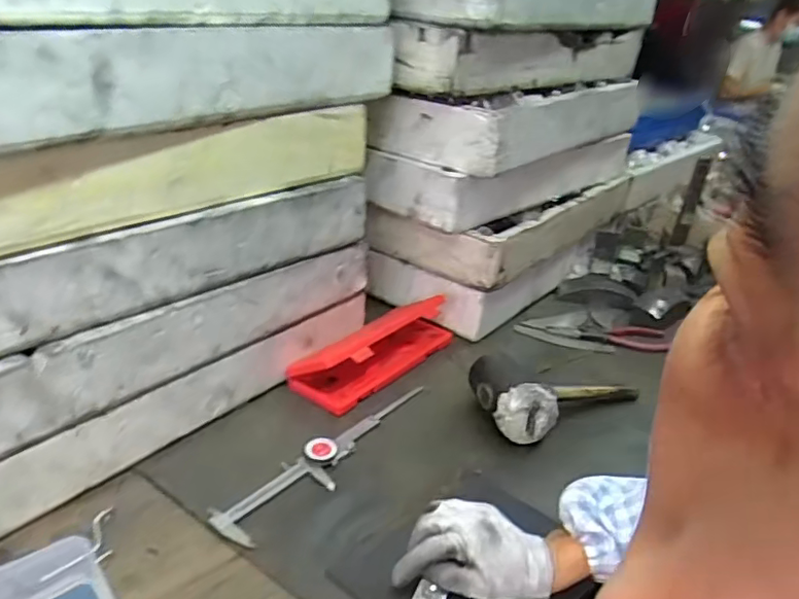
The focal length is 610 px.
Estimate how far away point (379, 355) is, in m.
0.82
